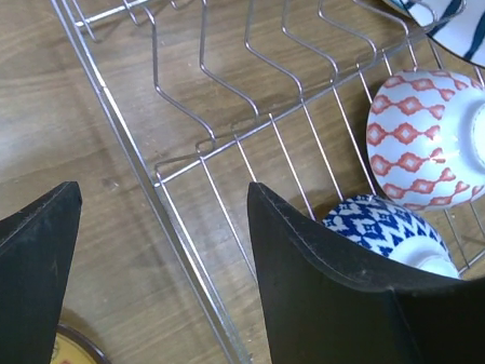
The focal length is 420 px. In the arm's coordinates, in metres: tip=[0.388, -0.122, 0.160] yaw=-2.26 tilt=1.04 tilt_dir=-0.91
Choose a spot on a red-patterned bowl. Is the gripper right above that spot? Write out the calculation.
Red-patterned bowl: at (441, 138)
Where the gripper would land: (98, 192)
Gap right in the image ~ 0.217 m
Gap up in the image ~ 0.037 m
Image right, in the arm's axes = (cos(yaw), sin(yaw)) = (cos(-2.26), sin(-2.26)) = (-0.636, -0.772)
Image up, in the arm's axes = (-sin(yaw), cos(yaw)) = (0.772, -0.636)
Move = gap right * image right + gap up * image up = 0.217 * (-0.636, -0.772) + 0.037 * (0.772, -0.636) = (-0.109, -0.191) m
Goal = tip + move = (0.388, -0.122) + (-0.109, -0.191) = (0.279, -0.313) m
Length of the move = sqrt((-0.109)**2 + (-0.191)**2) = 0.220 m
Lined up (within 0.02 m)? 0.220 >= 0.02, so no
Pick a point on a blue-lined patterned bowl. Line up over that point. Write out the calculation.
Blue-lined patterned bowl: at (374, 223)
Where the gripper would land: (98, 192)
Gap right in the image ~ 0.175 m
Gap up in the image ~ -0.020 m
Image right, in the arm's axes = (cos(yaw), sin(yaw)) = (cos(-2.26), sin(-2.26)) = (-0.636, -0.772)
Image up, in the arm's axes = (-sin(yaw), cos(yaw)) = (0.772, -0.636)
Move = gap right * image right + gap up * image up = 0.175 * (-0.636, -0.772) + (-0.020) * (0.772, -0.636) = (-0.127, -0.122) m
Goal = tip + move = (0.388, -0.122) + (-0.127, -0.122) = (0.261, -0.244) m
Length of the move = sqrt((-0.127)**2 + (-0.122)**2) = 0.176 m
Lined up before moving (within 0.02 m)? 0.176 >= 0.02, so no
